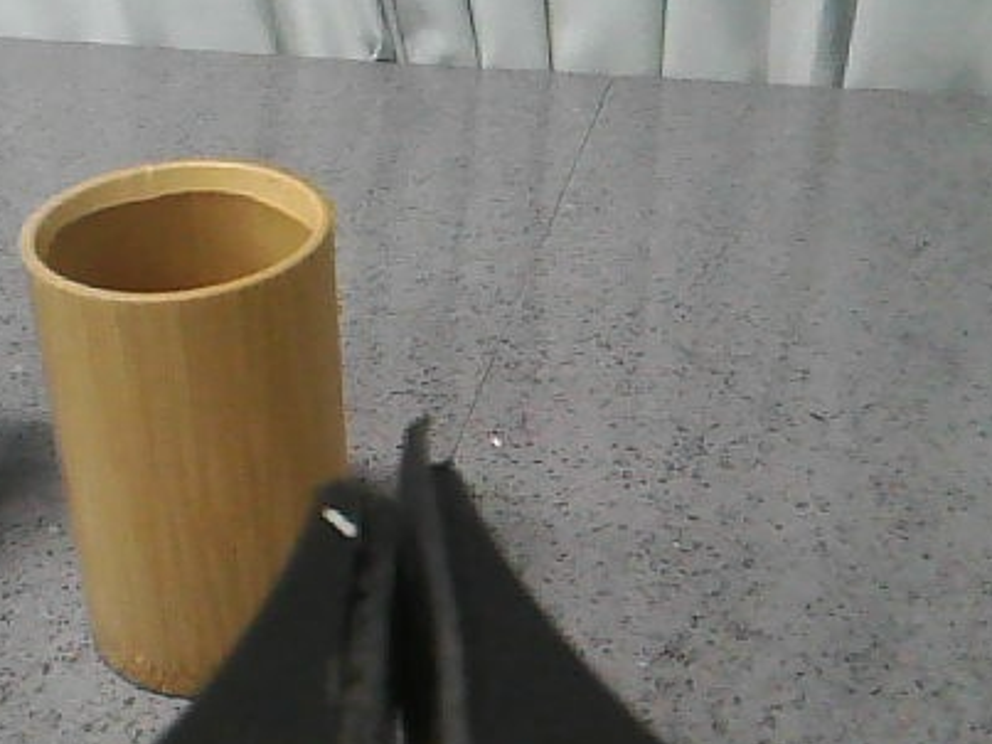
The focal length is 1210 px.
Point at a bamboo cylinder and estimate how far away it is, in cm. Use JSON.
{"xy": [237, 363], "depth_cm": 29.6}
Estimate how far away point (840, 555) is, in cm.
38.0
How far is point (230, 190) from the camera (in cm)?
35.1
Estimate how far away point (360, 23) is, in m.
0.824
